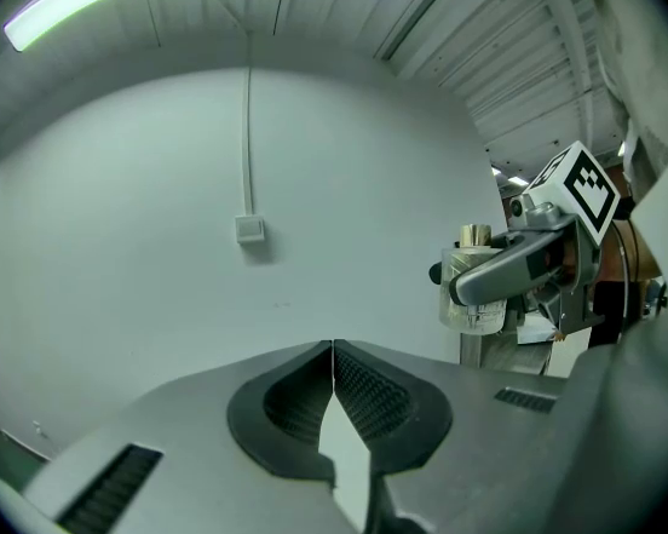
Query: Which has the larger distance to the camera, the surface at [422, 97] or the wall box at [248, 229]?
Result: surface at [422, 97]
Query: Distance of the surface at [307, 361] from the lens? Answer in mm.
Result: 86
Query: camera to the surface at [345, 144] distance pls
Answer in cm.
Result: 70.3
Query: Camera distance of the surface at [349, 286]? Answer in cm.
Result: 69.4
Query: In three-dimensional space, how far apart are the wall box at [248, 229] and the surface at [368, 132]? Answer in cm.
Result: 72.6
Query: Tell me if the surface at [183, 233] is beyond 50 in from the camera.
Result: no
